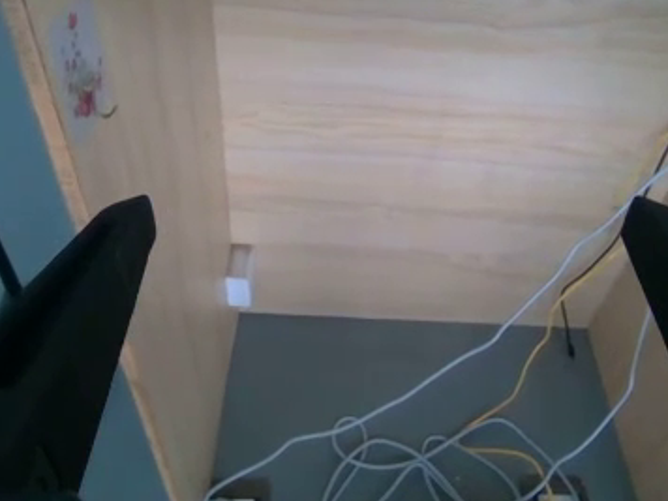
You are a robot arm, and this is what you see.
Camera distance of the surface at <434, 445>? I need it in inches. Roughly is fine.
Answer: 42
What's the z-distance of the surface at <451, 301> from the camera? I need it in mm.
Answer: 1194
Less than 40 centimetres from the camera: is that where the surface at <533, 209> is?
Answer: no
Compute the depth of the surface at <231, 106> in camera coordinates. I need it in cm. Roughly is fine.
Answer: 88
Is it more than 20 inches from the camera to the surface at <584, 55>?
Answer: yes
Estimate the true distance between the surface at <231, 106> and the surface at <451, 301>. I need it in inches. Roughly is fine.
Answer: 22
